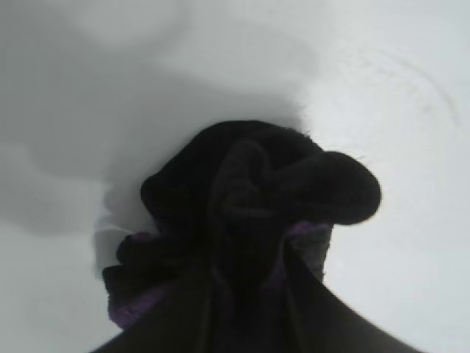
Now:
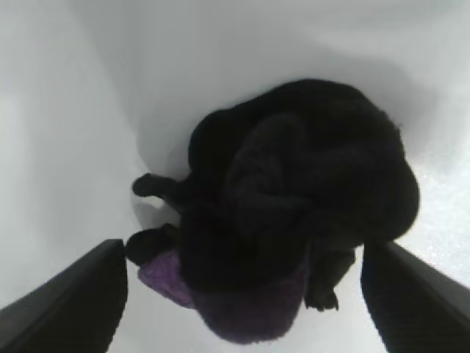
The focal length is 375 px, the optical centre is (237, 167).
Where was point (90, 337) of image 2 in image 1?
on the gripper
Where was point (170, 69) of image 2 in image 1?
out of view
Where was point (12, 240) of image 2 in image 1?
out of view
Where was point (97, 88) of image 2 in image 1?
out of view
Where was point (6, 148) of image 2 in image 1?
out of view
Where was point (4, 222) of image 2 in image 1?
out of view
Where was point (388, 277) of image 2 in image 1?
on the gripper
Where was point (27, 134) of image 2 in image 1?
out of view
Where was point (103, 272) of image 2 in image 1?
on the gripper
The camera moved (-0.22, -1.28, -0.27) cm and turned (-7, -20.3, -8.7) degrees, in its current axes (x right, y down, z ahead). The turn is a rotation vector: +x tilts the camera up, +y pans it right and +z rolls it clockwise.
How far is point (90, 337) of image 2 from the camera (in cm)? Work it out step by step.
Same point in image 1: it moves with the camera, so can't triangulate
Depth by eye ~ 9.6 cm
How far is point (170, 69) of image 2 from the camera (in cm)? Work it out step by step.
Same point in image 1: out of view, so can't triangulate
Depth by eye ~ 14.5 cm
